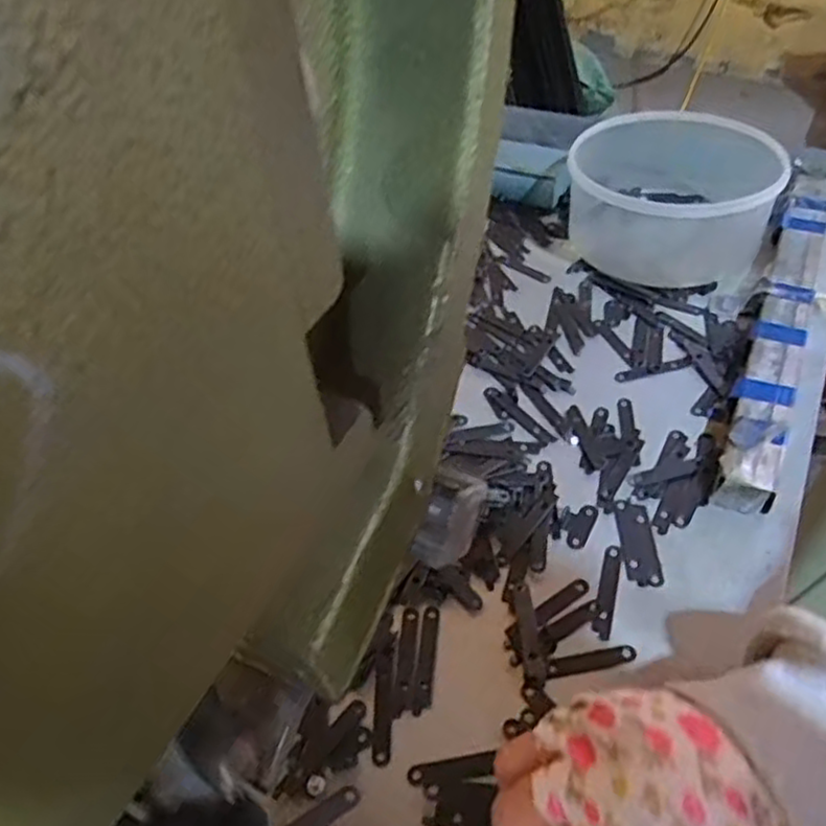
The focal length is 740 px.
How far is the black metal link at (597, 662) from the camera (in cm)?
35.0
